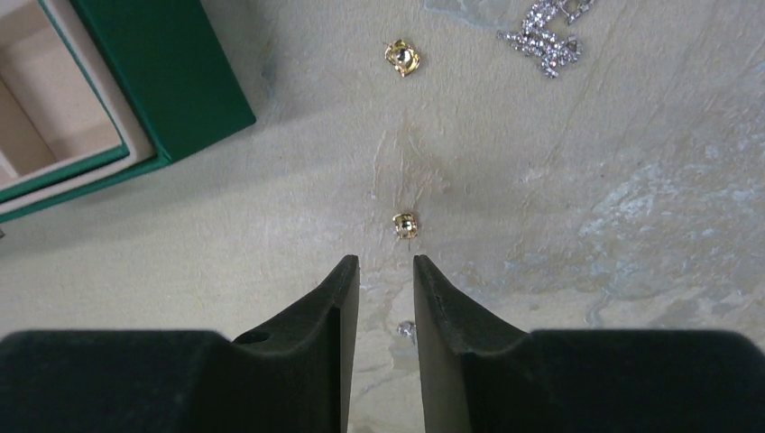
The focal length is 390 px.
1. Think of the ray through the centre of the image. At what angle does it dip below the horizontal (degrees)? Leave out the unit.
64
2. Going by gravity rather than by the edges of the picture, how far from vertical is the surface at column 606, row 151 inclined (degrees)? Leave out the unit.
90
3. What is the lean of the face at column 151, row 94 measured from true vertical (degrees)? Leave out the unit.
2
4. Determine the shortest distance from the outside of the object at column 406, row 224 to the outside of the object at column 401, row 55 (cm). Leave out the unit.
5.8
